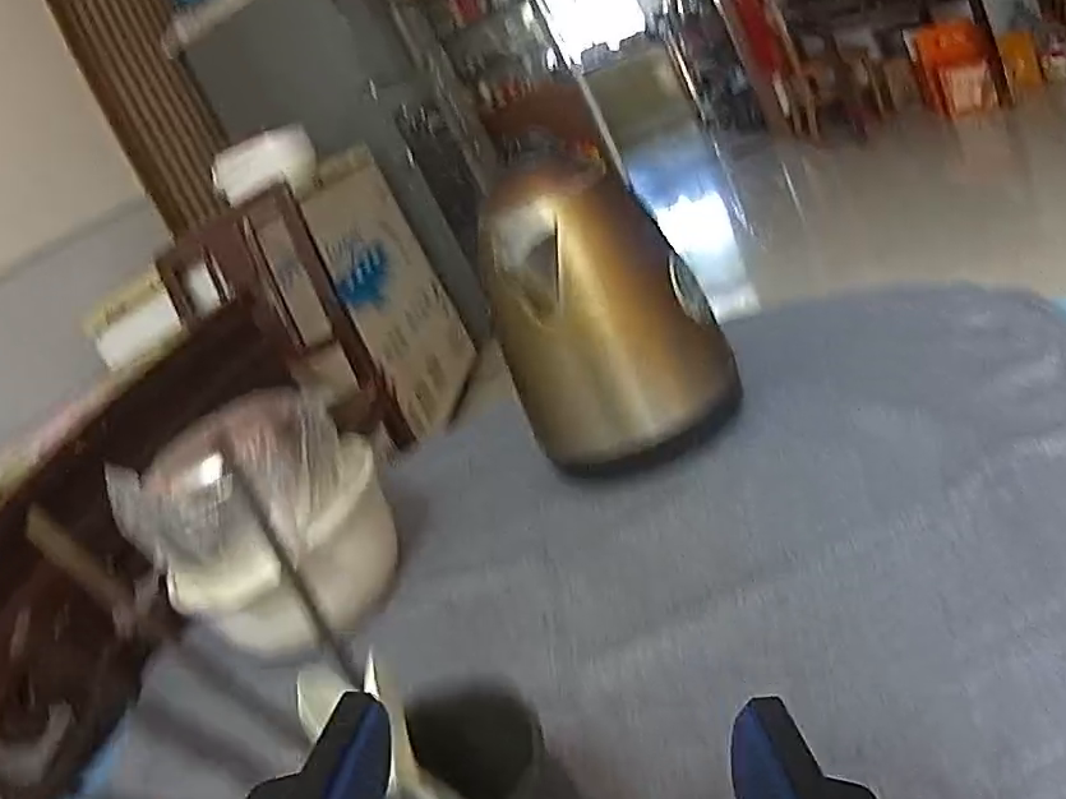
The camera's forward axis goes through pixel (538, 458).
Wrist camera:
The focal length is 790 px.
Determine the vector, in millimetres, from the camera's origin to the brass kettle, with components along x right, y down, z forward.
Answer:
[42, -85, 486]
